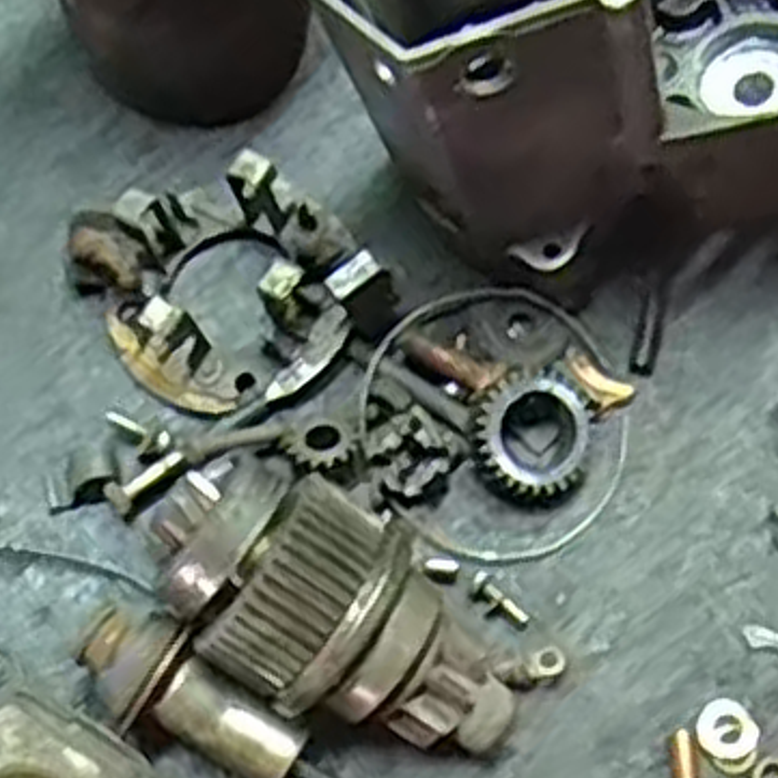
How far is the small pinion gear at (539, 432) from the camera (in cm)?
37.4
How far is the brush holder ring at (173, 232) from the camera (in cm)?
36.9
